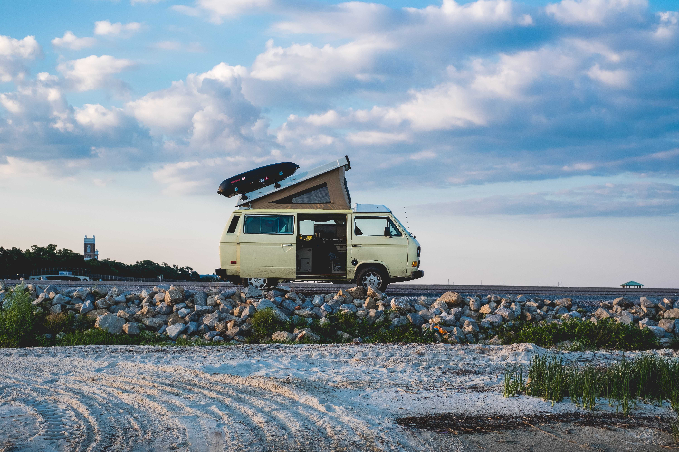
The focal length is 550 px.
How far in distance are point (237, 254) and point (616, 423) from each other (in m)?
10.3

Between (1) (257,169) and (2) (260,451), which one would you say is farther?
(1) (257,169)

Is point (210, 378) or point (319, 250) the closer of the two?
point (210, 378)

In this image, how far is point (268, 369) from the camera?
21.9 ft

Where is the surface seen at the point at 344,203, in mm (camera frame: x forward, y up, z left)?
(13789, 558, -117)

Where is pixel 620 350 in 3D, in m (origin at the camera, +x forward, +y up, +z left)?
(9.05, -2.04, -4.60)

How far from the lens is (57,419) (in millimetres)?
4930

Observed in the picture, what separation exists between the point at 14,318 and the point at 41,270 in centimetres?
4927

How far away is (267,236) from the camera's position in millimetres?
13727

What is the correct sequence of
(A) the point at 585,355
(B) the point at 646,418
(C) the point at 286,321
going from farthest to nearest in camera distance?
(C) the point at 286,321
(A) the point at 585,355
(B) the point at 646,418

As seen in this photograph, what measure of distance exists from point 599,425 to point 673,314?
298 inches

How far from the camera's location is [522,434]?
14.7 feet

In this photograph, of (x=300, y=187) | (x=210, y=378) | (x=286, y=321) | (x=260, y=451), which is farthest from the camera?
(x=300, y=187)

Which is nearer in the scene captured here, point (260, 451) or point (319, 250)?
point (260, 451)

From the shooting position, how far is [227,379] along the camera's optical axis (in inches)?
244

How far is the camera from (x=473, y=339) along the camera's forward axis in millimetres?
10047

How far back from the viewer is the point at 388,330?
10.2 m

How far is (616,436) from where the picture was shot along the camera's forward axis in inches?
174

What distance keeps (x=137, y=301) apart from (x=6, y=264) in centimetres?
4633

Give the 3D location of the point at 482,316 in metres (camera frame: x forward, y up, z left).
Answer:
(11.16, -1.82, -2.90)

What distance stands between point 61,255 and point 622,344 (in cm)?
6120

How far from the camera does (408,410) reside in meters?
5.04

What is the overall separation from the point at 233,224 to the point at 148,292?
302 centimetres
